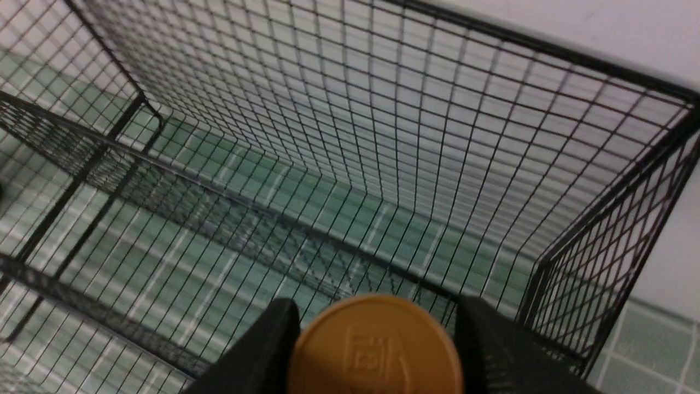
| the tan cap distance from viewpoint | 8.8 cm. |
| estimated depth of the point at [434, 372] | 8.6 cm. |
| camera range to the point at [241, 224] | 43.2 cm. |
